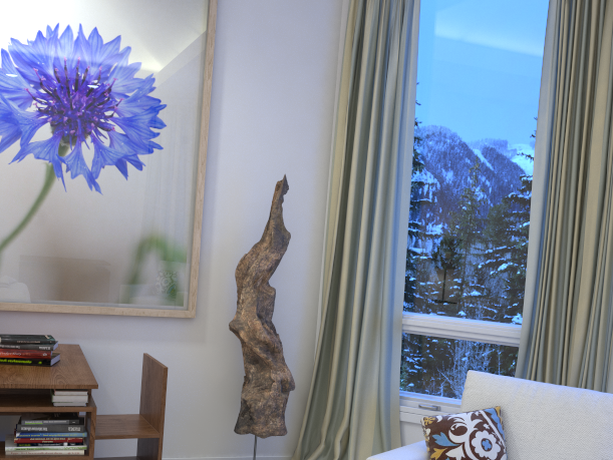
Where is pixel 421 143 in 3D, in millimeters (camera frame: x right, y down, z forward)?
(523, -390, 4030)

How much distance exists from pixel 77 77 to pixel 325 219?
48.1 inches

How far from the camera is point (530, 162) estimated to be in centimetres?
381

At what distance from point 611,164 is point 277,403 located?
5.56 ft

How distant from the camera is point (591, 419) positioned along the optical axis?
280cm

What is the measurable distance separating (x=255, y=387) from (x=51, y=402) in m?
1.04

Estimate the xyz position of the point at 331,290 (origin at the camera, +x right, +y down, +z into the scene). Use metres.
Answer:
(0.12, 0.28, 4.10)

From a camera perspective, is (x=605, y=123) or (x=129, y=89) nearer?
(x=605, y=123)

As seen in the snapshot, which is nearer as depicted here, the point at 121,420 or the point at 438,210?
the point at 121,420

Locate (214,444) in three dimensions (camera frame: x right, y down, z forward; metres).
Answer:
(-0.42, 0.97, 4.01)

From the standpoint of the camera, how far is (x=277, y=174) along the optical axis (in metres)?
4.06

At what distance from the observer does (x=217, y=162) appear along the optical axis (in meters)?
3.98

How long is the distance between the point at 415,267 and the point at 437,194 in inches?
13.5

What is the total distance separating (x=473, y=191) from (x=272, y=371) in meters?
1.18

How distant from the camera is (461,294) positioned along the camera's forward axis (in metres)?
3.92

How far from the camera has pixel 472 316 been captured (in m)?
3.90

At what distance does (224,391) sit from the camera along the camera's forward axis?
402 cm

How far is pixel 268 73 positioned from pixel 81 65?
79 cm

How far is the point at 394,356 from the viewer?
155 inches

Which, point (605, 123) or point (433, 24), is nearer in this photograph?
point (605, 123)

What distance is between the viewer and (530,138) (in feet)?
12.5
